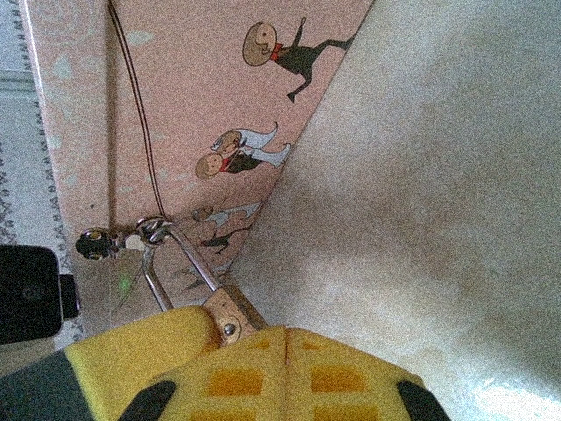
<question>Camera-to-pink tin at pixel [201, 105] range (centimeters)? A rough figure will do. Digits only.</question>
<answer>10</answer>
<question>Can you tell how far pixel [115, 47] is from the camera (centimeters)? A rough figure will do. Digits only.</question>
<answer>8</answer>
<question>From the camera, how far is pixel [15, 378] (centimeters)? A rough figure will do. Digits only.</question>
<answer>10</answer>
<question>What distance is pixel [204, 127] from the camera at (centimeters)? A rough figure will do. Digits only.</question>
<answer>11</answer>
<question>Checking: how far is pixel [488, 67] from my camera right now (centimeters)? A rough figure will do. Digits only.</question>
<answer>8</answer>
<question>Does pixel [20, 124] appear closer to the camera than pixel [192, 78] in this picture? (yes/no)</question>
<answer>No.</answer>
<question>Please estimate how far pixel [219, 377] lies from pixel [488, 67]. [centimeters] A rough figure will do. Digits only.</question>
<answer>9</answer>
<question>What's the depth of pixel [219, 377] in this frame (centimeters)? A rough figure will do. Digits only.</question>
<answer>7</answer>
